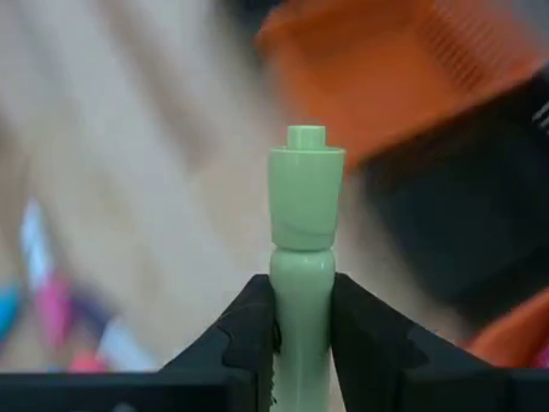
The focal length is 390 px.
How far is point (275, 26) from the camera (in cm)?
25.8
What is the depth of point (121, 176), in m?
0.280
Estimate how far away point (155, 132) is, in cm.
29.2
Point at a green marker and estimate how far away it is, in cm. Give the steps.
Position in the image: (304, 162)
Opposite edges: (270, 281), (333, 281)
Size in pixels = 333 - 270 = 63 px
Physical size ≈ 1.5 cm
Depth = focal length × physical size / size in pixels = 390 × 1.5 / 63 = 9.3 cm
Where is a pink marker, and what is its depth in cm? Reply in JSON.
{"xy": [49, 286], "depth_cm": 24.4}
